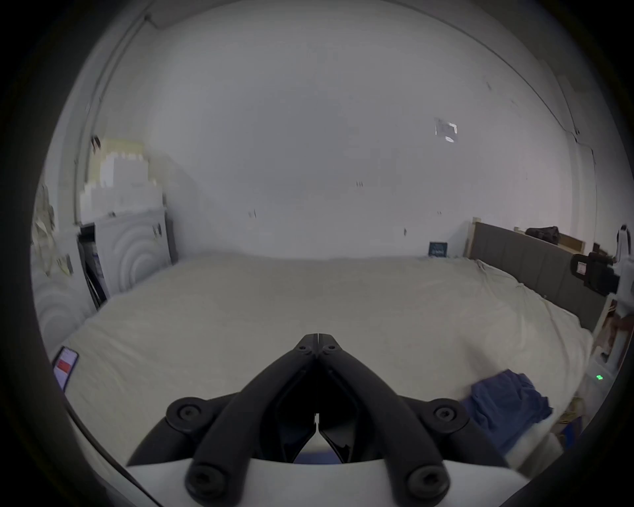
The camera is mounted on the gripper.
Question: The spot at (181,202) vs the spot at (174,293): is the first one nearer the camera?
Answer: no

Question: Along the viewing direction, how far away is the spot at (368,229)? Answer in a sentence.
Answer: Along the camera's viewing axis, the spot at (368,229) is 45.2 inches out.

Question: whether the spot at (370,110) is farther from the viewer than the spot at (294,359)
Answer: yes

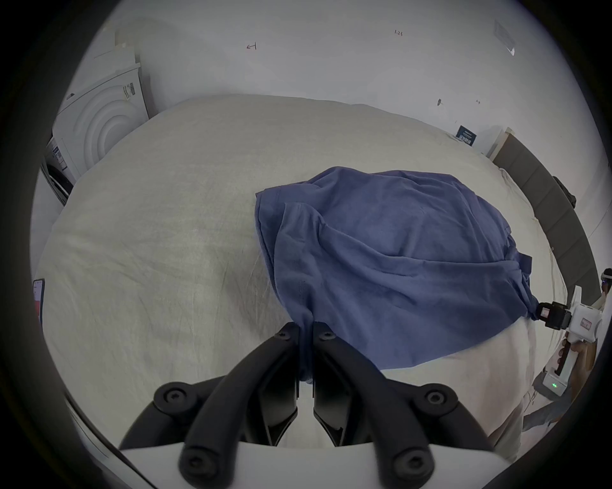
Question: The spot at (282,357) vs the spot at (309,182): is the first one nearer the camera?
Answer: yes

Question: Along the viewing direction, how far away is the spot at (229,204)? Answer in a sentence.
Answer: Along the camera's viewing axis, the spot at (229,204) is 9.0 inches out.

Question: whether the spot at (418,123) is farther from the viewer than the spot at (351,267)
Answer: yes

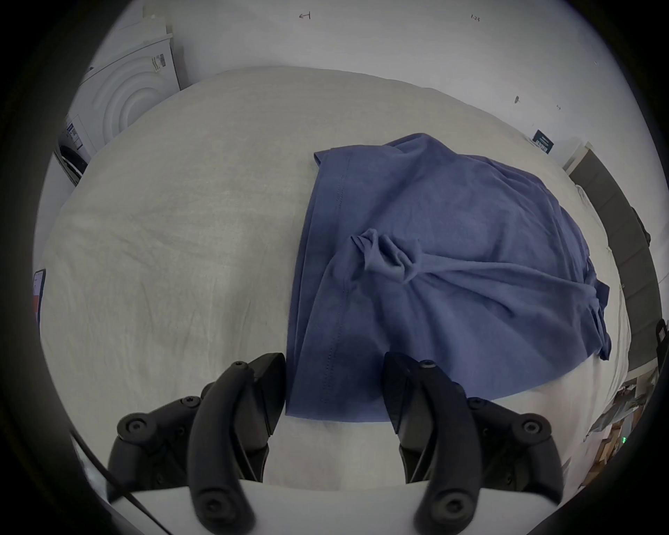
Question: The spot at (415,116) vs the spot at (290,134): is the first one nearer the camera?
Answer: no

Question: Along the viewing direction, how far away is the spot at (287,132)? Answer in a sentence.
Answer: Along the camera's viewing axis, the spot at (287,132) is 8.0 inches out.

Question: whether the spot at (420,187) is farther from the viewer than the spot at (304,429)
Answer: yes

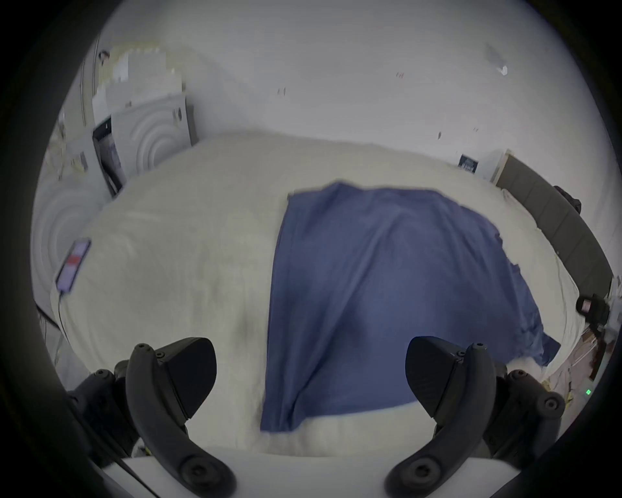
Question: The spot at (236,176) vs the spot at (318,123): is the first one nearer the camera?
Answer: yes

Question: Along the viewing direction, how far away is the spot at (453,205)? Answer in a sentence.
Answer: Along the camera's viewing axis, the spot at (453,205) is 17.1 inches out.

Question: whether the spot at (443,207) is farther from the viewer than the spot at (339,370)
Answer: yes

